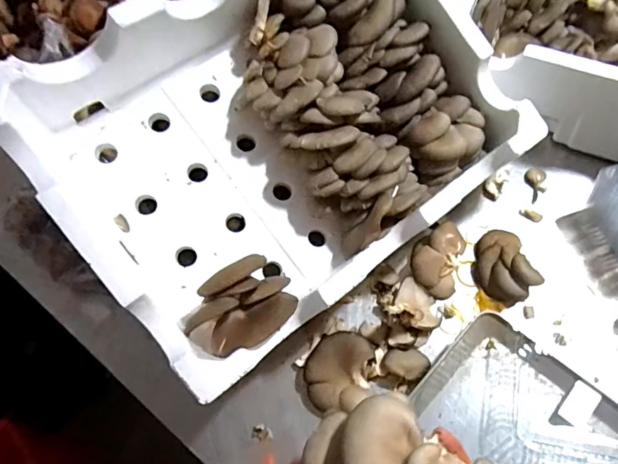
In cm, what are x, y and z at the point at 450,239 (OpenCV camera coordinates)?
(21.7, 1.2, 70.2)

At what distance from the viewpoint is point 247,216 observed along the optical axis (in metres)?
0.702

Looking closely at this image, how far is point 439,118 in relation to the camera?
2.178ft

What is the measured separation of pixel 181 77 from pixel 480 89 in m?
0.427

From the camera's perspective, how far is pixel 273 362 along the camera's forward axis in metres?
0.673

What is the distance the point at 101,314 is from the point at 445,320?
0.514m

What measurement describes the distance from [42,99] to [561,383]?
68.6cm

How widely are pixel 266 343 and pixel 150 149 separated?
324mm

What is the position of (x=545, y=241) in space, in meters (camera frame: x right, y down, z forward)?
(0.373, 0.016, 0.706)

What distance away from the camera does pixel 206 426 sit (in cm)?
64.2

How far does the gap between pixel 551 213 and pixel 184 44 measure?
0.594 metres

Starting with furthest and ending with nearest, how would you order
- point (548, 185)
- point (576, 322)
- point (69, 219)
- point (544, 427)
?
point (548, 185), point (576, 322), point (69, 219), point (544, 427)

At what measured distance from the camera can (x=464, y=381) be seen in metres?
0.539

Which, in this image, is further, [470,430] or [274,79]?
[274,79]

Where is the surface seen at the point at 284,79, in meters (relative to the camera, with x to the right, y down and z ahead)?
(-0.029, -0.198, 0.644)

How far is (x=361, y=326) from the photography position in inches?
26.84

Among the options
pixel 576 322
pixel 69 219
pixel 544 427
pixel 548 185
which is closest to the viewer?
pixel 544 427

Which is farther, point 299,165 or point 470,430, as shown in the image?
point 299,165

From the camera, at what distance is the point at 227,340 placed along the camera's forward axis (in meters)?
0.581

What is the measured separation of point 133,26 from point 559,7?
637mm

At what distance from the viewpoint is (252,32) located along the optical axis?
68.4cm

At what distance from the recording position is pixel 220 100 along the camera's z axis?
72.5 cm
